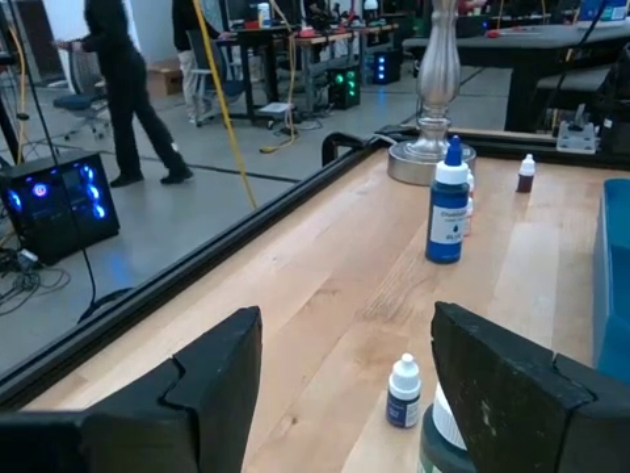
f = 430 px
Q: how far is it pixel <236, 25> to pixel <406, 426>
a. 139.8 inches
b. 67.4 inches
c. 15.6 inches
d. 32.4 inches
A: a
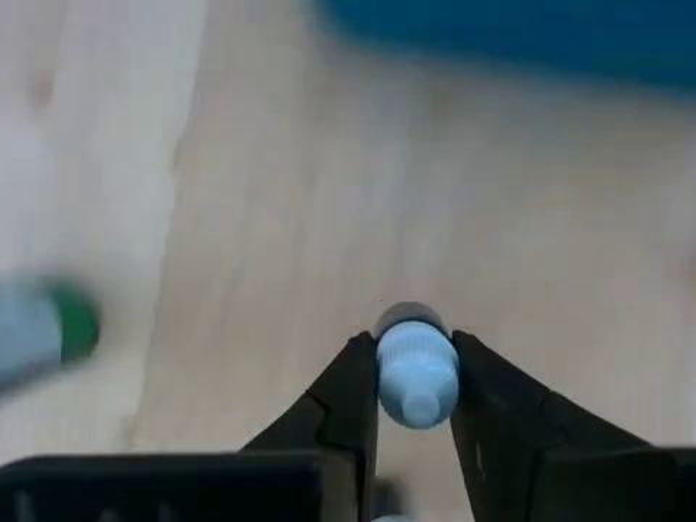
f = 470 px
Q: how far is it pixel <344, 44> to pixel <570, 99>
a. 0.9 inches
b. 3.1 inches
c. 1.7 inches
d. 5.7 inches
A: b
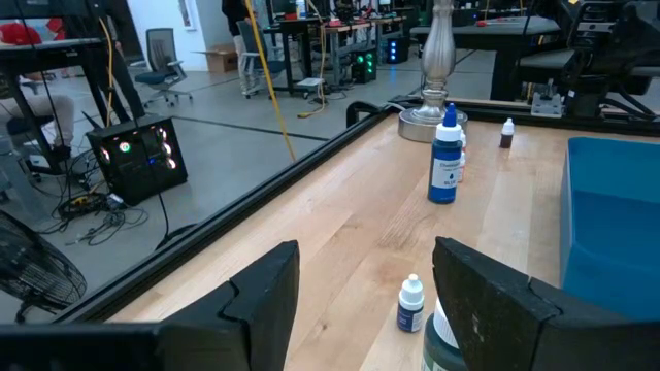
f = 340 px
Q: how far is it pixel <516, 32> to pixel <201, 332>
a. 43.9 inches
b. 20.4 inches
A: a
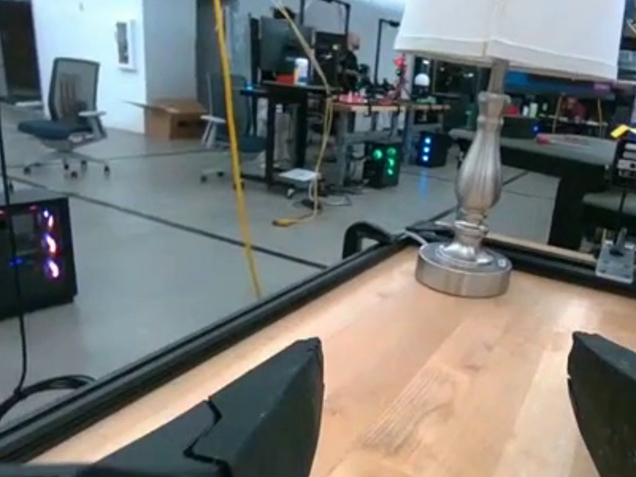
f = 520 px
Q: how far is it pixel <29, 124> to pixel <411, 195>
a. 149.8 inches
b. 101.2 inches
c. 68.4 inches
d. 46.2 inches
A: b
